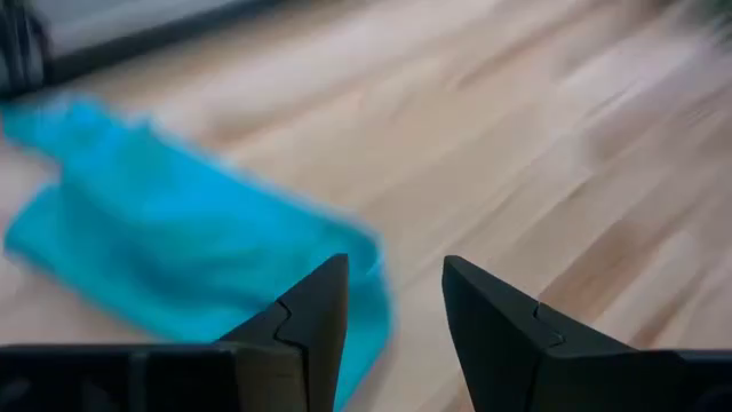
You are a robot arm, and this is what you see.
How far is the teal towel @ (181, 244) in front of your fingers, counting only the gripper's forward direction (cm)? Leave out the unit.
11.0
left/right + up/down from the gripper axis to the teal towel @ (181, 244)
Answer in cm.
left by 12.6 / down by 4.3
